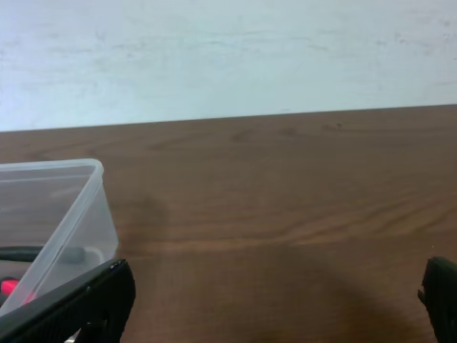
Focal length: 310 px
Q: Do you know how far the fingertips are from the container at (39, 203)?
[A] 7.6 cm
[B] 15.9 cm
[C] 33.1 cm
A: C
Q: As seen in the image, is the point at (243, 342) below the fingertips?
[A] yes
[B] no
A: A
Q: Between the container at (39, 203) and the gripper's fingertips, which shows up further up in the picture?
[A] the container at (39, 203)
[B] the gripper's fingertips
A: A
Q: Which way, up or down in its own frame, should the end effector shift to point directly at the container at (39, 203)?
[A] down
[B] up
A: A
